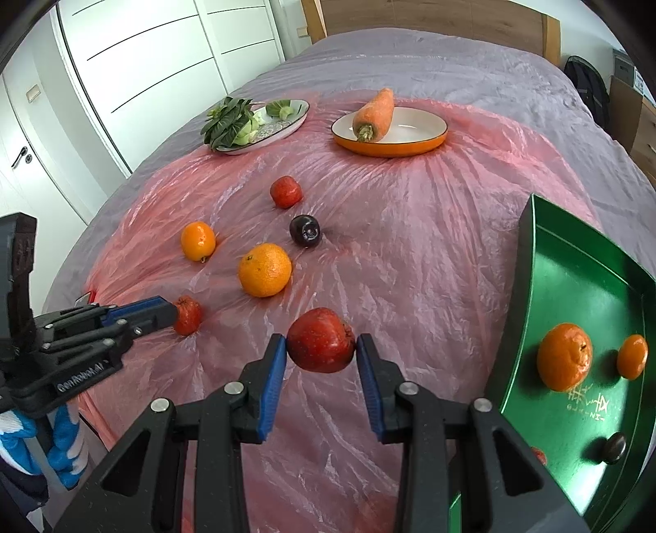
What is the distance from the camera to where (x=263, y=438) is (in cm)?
6.5

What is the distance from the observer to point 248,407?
7.3 centimetres

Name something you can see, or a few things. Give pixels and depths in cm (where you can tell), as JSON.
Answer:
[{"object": "wooden headboard", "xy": [431, 16]}, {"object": "orange-rimmed dish", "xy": [410, 143], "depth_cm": 25.9}, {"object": "green tray", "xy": [574, 287]}]

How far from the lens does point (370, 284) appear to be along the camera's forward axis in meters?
0.181

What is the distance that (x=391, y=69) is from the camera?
0.542 meters

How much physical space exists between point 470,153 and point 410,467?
1.063ft

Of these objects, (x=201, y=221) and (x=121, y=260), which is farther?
(x=121, y=260)

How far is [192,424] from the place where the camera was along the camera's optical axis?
6.3 centimetres

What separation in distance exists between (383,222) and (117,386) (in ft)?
0.998

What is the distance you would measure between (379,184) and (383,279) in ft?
0.378

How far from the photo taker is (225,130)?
1.166 ft

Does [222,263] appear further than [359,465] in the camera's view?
Yes

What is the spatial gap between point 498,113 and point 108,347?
64.2cm

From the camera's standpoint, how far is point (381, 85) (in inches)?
17.50

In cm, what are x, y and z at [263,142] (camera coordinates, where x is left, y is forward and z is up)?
(9.0, 35.4, 21.0)

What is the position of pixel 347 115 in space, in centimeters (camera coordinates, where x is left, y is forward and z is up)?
(-4.5, 35.8, 26.4)

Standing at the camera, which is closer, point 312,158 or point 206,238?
point 206,238

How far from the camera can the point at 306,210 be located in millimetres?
246
